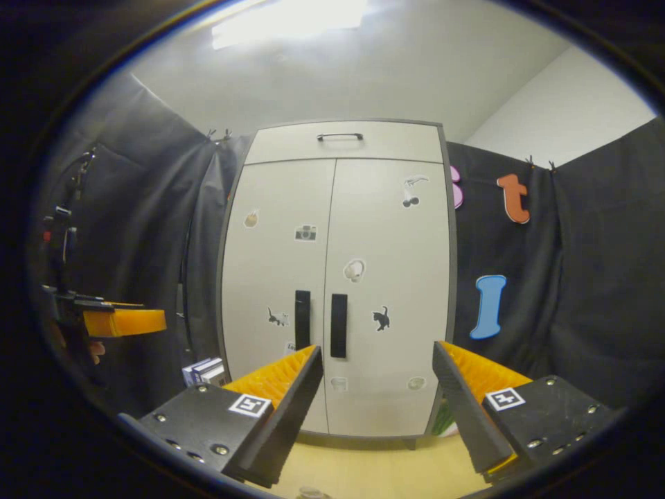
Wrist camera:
Question: What's the distance to point (470, 204) from the camera position?
Answer: 0.788 m

Question: What's the camera's distance to point (272, 198)?
Answer: 0.502 m

Question: What distance separates point (245, 103) from the camera?
Answer: 1.728 m

